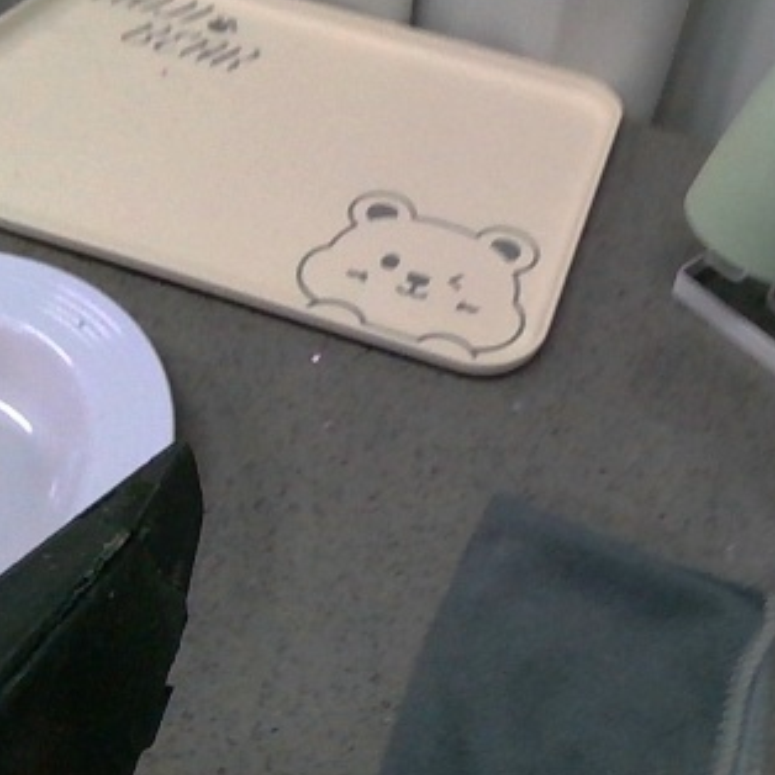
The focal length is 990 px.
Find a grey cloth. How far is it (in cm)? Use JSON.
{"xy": [568, 684], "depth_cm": 34.4}
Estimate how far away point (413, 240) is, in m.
0.520
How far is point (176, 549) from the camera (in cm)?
9.3
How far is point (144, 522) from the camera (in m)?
0.086
